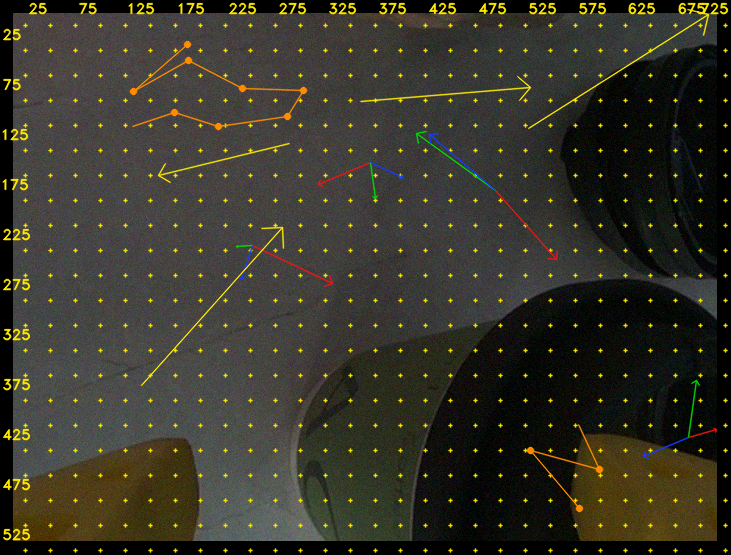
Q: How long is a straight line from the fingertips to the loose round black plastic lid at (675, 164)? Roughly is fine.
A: 18 centimetres
